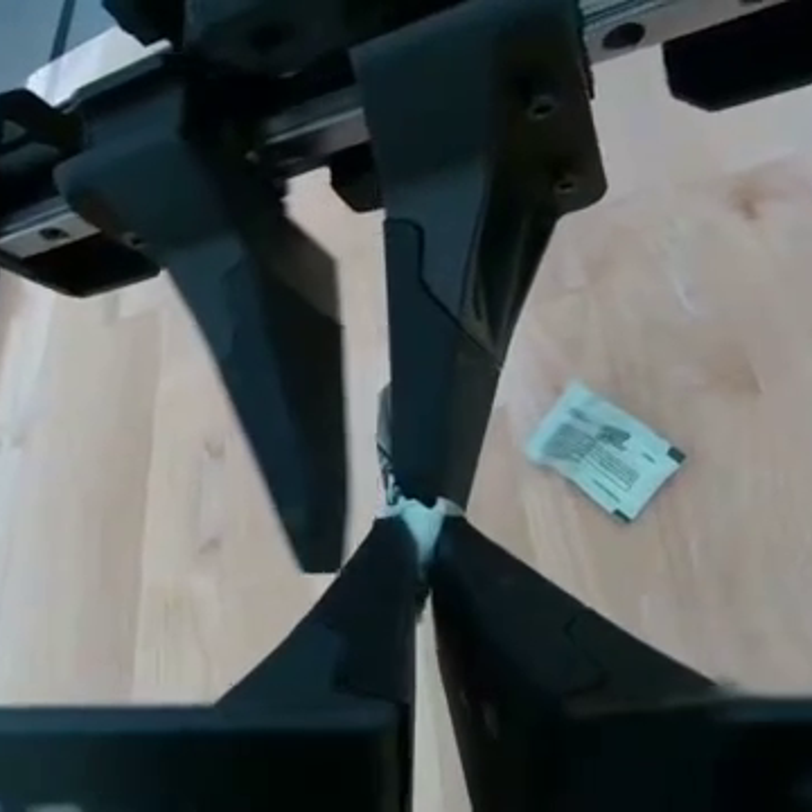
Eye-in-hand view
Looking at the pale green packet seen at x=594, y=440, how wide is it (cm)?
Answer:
Close to 3.3 centimeters.
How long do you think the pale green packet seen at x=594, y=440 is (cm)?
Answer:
Roughly 5.0 centimeters at its longest.
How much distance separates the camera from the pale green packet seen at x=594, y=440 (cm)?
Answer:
28.3 centimeters, roughly.
